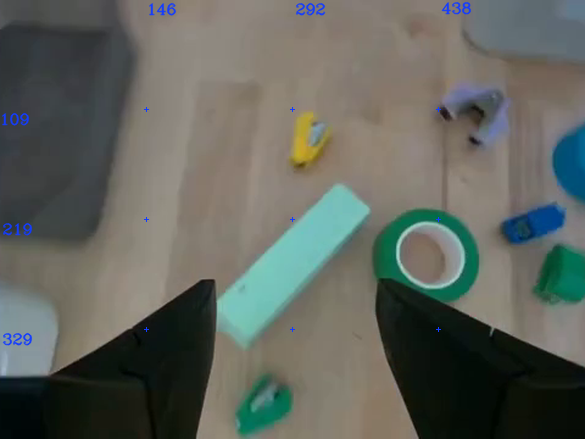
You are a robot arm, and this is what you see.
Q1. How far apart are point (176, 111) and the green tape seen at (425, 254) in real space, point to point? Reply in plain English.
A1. Straight-line distance, point (176, 111) to the green tape seen at (425, 254): 206 millimetres.

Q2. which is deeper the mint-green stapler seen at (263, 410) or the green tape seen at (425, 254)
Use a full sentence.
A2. Between the mint-green stapler seen at (263, 410) and the green tape seen at (425, 254), the one lying at greater depth is the green tape.

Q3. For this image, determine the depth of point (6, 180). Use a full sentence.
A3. The camera is separated from point (6, 180) by 270 millimetres.

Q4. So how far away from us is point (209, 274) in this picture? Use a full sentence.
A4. In camera coordinates, point (209, 274) has a depth of 263 millimetres.

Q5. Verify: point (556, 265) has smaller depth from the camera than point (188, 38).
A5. yep

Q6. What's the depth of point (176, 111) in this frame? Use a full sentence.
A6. In this image, the depth of point (176, 111) is roughly 292 millimetres.

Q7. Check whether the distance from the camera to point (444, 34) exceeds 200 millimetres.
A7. yep

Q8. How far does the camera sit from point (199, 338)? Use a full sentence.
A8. The range from the camera to point (199, 338) is 84 millimetres.

